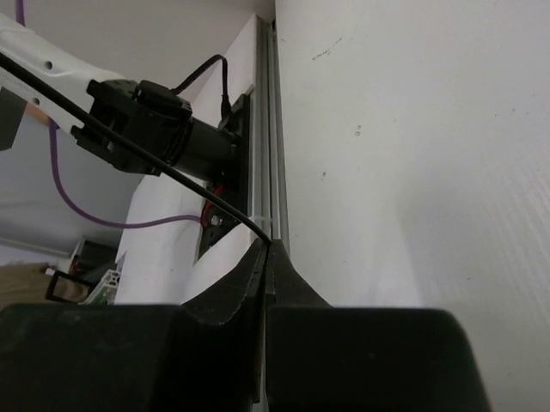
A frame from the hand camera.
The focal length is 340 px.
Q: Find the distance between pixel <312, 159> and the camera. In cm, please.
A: 28 centimetres
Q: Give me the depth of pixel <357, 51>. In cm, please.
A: 27 centimetres
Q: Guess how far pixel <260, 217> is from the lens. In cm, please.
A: 31 centimetres
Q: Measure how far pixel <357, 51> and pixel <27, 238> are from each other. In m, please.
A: 2.53 metres
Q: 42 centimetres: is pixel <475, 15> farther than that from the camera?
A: Nope
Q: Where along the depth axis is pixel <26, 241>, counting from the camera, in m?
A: 2.16 metres
